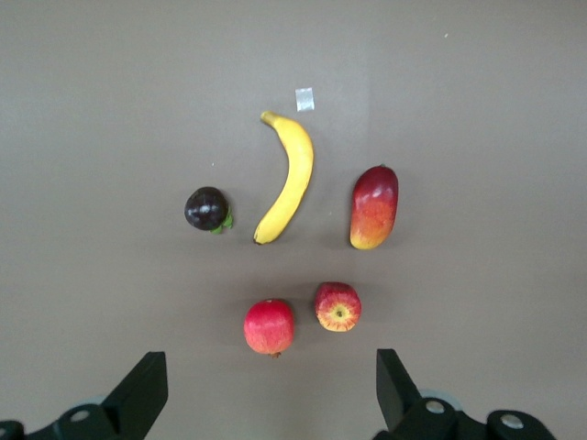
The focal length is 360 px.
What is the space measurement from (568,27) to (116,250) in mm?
729

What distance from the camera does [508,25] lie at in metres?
0.49

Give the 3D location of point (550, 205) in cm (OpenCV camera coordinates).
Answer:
(38.6, -2.8, 53.4)

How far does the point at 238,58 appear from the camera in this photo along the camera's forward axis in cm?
49.7

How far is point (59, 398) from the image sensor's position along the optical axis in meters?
0.60

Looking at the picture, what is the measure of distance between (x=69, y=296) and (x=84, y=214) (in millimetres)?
139

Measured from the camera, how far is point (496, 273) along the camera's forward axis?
554 millimetres

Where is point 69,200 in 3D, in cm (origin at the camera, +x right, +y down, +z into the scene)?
(-34.4, -3.6, 53.4)

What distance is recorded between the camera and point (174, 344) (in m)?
0.58

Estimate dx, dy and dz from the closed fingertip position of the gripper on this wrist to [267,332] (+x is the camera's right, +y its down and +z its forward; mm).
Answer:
(-31, 91, 339)

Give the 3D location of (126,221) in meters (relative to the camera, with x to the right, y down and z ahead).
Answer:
(-0.260, -0.004, 0.540)

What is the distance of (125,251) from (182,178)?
0.15m

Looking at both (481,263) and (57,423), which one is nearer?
(57,423)

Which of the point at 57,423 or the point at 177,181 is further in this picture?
the point at 177,181

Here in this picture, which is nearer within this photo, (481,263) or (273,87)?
(273,87)

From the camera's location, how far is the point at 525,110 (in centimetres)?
51.0

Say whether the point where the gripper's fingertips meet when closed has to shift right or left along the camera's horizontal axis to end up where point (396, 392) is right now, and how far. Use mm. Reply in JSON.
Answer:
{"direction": "right", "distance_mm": 44}

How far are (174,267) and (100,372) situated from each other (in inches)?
9.01

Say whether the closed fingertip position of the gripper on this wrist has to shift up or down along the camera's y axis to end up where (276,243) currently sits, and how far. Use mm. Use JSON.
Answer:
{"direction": "up", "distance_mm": 33}

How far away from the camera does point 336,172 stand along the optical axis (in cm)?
52.7

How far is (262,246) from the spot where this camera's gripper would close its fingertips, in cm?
38.6

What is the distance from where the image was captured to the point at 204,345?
578 mm

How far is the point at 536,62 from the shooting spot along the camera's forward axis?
1.635 feet

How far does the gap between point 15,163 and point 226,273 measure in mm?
352

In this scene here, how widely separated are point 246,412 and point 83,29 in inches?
25.07
